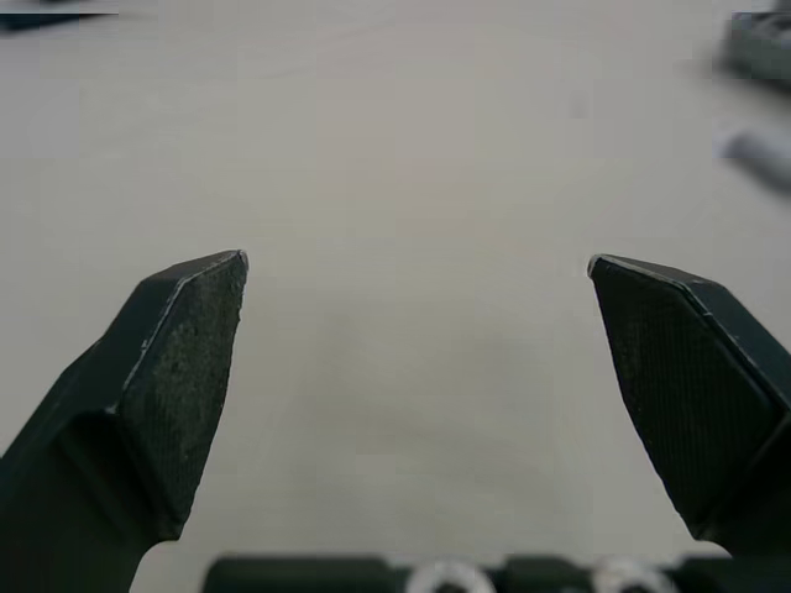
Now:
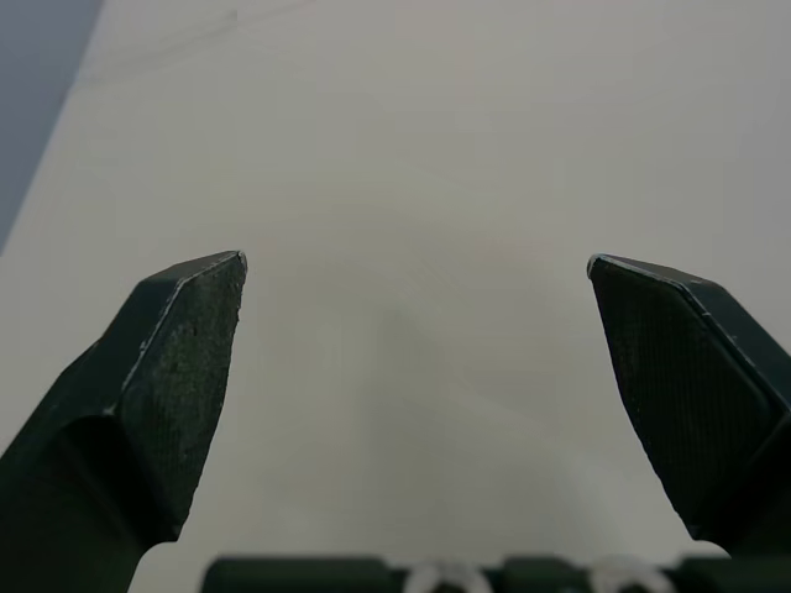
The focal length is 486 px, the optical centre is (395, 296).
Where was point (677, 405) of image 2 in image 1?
on the gripper
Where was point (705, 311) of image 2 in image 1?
on the gripper
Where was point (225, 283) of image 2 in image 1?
on the gripper
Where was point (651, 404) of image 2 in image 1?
on the gripper
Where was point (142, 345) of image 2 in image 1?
on the gripper
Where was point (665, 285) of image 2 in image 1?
on the gripper
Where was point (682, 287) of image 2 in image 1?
on the gripper
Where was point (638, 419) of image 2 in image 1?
on the gripper
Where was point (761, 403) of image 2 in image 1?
on the gripper
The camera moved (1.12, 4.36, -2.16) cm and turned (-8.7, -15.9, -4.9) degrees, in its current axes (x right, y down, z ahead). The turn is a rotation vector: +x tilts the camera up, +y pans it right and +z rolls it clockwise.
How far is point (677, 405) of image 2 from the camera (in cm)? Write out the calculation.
Same point in image 1: it moves with the camera, so can't triangulate
Depth ≈ 6.9 cm
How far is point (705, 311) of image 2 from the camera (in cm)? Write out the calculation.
Same point in image 1: it moves with the camera, so can't triangulate
Depth ≈ 6.5 cm
